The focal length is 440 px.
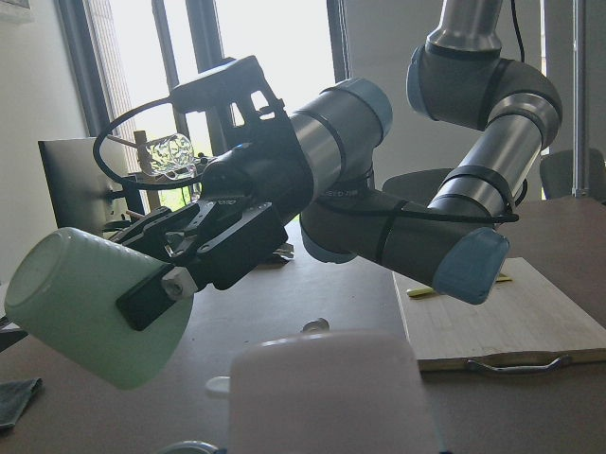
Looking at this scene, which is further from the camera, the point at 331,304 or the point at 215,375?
the point at 331,304

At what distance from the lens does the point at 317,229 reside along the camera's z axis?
413 millimetres

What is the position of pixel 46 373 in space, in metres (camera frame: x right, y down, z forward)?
(-0.384, 0.215, 0.657)

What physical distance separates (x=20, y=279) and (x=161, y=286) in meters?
0.072

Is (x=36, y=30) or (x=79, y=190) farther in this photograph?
(x=36, y=30)

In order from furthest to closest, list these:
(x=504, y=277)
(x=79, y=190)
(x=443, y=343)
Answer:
1. (x=79, y=190)
2. (x=504, y=277)
3. (x=443, y=343)

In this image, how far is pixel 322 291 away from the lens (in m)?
0.815

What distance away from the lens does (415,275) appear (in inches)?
14.51

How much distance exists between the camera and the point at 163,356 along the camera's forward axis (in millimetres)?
253

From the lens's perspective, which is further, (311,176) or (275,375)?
(311,176)

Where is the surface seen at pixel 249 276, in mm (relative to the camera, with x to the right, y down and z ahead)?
(-117, 102, 955)

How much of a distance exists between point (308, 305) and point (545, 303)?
0.364 metres

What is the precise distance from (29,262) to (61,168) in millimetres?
840

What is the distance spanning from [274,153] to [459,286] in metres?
0.175

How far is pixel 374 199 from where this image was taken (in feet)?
1.275

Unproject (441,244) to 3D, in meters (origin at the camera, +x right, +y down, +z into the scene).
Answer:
(0.110, 0.012, 0.350)

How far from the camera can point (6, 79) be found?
223.8 cm

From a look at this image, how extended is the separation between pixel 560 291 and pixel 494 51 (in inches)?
14.26

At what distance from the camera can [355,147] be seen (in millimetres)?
363

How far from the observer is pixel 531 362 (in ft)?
1.698

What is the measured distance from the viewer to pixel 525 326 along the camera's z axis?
0.574m

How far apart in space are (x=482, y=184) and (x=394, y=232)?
0.108 m

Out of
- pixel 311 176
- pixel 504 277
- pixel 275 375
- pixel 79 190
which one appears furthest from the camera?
pixel 79 190
